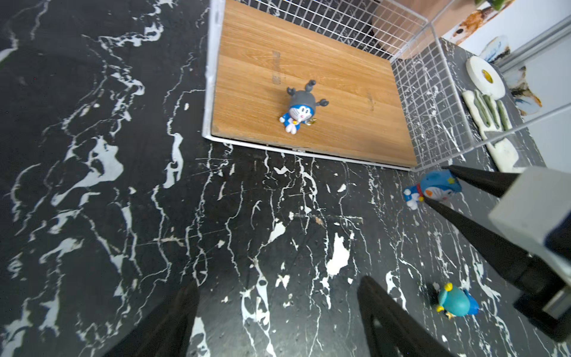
What's the camera depth reading for the spot at pixel (398, 109), in cm?
32.0 cm
How far back from the lens is the bottom shelf at (309, 62), in cm?
27.9 cm
Which has more distance from the camera: the spot at pixel (252, 58) or the spot at pixel (116, 115)?
the spot at pixel (252, 58)
the spot at pixel (381, 21) or the spot at pixel (332, 78) nearer to camera
the spot at pixel (332, 78)
Distance from camera: which is greater, the spot at pixel (307, 233) or the spot at pixel (115, 315)?
the spot at pixel (307, 233)
